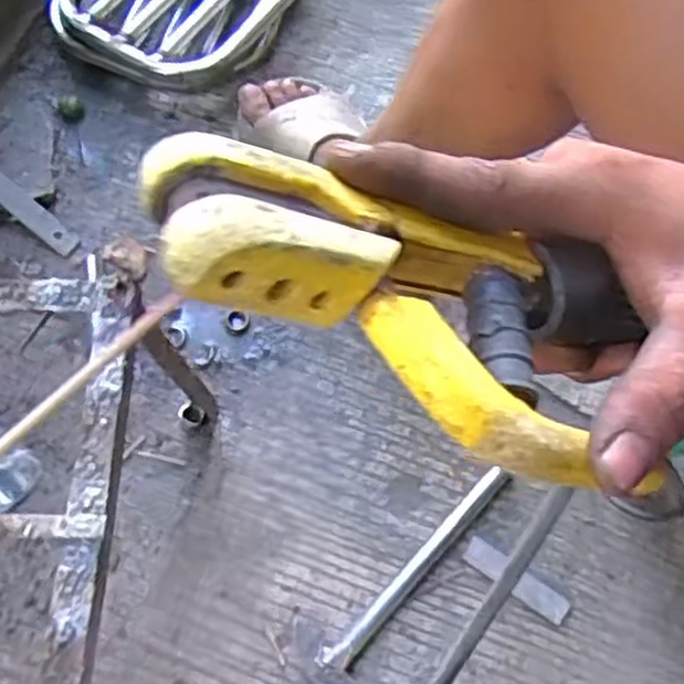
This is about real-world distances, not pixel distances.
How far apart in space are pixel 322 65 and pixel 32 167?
0.346 meters

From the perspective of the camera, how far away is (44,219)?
34.88 inches

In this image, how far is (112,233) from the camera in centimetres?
88.8

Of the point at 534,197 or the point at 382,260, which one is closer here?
the point at 382,260

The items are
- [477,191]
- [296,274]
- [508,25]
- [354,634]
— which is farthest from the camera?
[354,634]

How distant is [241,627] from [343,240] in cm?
63.2

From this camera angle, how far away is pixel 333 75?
0.948 m

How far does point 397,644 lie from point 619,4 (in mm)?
575

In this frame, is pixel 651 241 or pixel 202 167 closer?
pixel 202 167

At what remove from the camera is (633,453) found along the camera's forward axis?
0.740 ft

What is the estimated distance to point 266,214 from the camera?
18.9cm

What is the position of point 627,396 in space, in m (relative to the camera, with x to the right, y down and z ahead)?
(0.079, 0.014, 0.230)

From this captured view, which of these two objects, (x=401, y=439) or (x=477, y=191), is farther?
(x=401, y=439)

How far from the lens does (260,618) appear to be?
2.527 ft

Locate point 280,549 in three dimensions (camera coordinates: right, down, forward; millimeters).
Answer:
(-56, 189, 797)

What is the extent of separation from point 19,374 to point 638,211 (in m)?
0.724

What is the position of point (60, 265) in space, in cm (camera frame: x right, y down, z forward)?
(-29.9, -8.3, 88.6)

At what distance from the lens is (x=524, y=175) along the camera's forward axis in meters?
0.244

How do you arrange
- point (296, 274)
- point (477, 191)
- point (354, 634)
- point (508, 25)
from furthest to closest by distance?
point (354, 634) > point (508, 25) > point (477, 191) > point (296, 274)

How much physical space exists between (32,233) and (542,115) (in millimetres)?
601

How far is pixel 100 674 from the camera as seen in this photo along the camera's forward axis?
0.755m

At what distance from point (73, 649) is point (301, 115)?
0.557 m

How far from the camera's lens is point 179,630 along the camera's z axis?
2.509 feet
